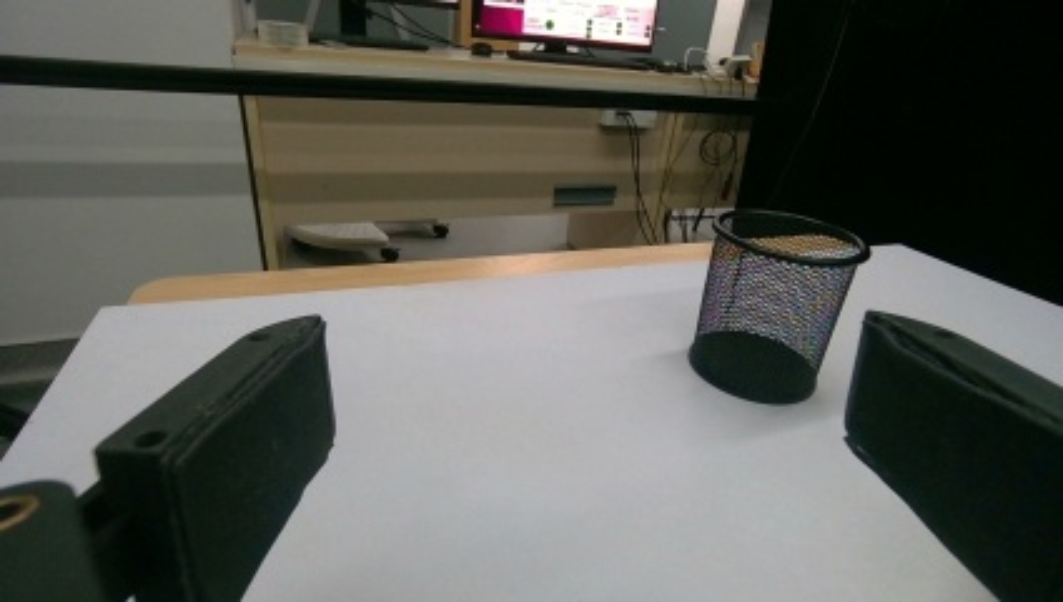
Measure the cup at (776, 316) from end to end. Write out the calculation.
Physical size: about 12.0 cm
Edge pixels: (762, 400), (794, 217)
Apparent size = sqrt((794 - 762)^2 + (400 - 217)^2) = 186 px
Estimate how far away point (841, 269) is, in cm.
29.8
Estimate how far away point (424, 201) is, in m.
1.480
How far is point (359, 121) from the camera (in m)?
1.319
